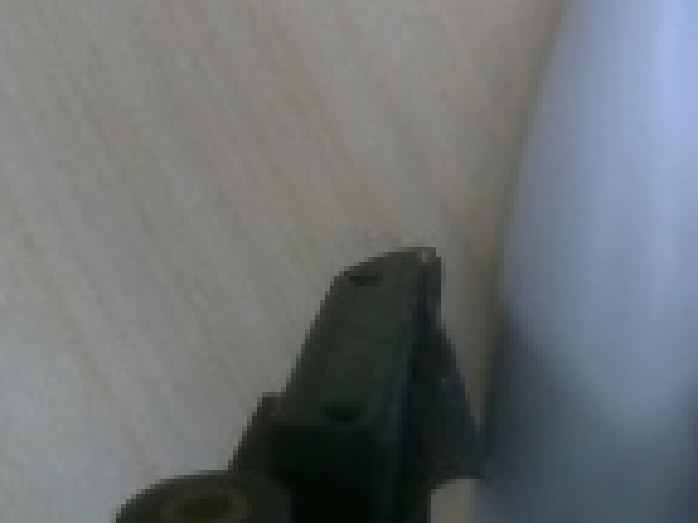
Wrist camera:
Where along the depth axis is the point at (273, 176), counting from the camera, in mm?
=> 117 millimetres
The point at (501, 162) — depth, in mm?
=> 114 millimetres
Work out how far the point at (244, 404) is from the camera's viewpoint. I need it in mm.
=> 122 millimetres
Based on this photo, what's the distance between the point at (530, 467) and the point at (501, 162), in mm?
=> 38 millimetres
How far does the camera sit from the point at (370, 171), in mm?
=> 116 millimetres
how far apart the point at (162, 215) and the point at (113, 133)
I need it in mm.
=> 10 millimetres
